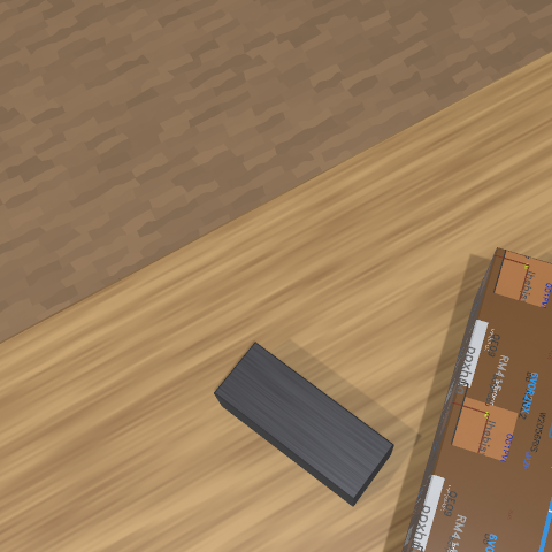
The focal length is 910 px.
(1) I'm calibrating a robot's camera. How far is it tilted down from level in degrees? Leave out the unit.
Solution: 70
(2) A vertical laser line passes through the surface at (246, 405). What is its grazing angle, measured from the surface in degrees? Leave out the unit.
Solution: 90
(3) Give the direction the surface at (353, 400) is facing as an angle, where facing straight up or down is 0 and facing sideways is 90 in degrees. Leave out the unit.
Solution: 0
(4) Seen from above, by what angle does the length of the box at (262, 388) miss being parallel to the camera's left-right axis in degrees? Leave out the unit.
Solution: 38
